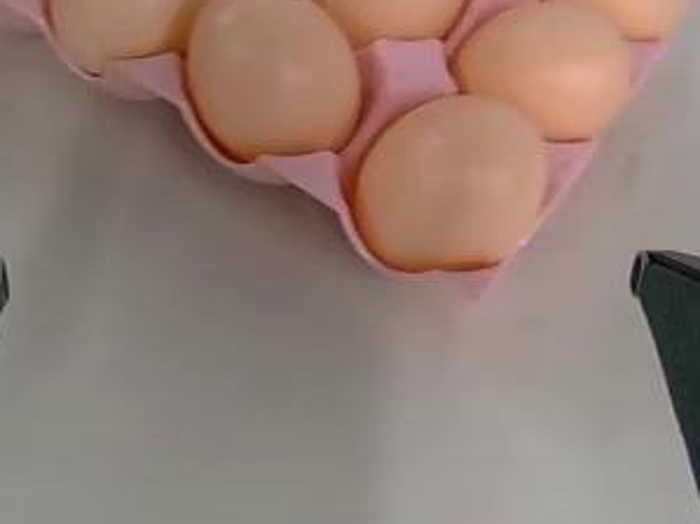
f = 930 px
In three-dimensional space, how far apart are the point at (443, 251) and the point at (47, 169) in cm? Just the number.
10.2
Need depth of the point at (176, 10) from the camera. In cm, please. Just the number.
19.9
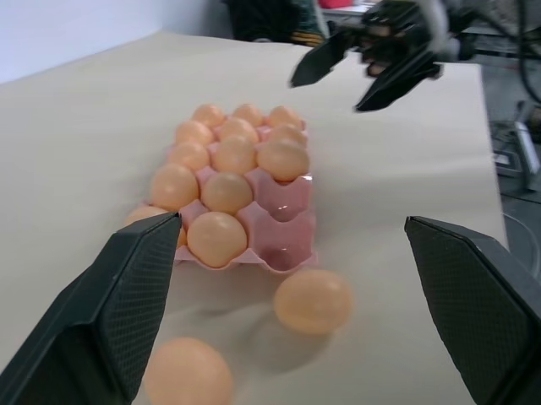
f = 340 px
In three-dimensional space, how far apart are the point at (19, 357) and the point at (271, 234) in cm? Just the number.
19.4
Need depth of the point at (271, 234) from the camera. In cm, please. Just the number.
24.2
